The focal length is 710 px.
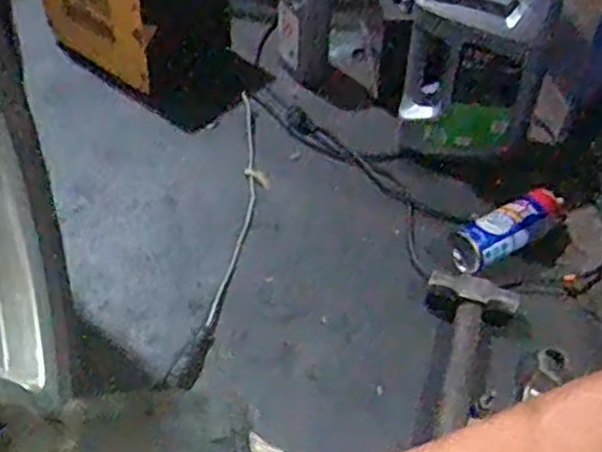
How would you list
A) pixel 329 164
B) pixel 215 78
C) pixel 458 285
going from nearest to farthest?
pixel 458 285 < pixel 329 164 < pixel 215 78

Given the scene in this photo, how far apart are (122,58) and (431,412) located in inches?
34.73

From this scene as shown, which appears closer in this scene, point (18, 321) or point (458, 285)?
point (18, 321)

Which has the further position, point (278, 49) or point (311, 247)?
point (278, 49)

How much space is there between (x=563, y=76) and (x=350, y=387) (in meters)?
0.55

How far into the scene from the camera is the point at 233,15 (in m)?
1.40

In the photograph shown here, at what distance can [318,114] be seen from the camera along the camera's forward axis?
133.9 cm

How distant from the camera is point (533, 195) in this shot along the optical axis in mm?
1069

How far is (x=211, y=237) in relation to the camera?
1.05 m

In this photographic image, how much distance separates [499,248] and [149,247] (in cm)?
49.9

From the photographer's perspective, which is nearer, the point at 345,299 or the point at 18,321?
the point at 18,321

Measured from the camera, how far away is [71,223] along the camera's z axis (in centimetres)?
108.5

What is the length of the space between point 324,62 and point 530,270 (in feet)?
2.07

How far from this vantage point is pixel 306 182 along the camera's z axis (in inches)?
45.52

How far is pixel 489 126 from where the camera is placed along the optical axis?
3.858ft

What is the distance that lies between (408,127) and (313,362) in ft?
1.62

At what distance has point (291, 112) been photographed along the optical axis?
1.29 meters

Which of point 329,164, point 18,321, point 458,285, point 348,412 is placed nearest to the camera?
point 18,321

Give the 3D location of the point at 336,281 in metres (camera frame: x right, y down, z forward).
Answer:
(0.049, 0.078, 1.002)

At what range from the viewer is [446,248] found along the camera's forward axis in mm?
1023

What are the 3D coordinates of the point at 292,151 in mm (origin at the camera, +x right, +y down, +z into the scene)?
(-16, -125, 1221)

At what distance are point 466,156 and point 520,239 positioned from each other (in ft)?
0.81

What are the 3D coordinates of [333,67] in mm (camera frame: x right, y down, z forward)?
(63, -308, 1435)
